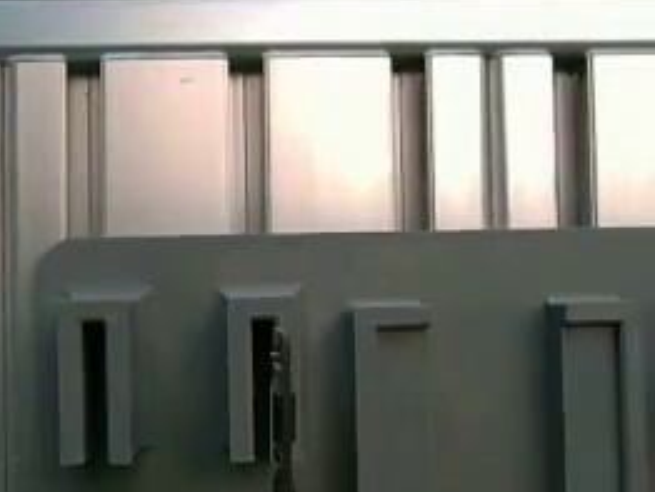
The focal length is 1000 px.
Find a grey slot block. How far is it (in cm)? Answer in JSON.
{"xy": [596, 338], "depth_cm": 22.4}
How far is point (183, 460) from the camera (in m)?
0.23
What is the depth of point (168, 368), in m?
0.23
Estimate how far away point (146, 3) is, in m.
0.24
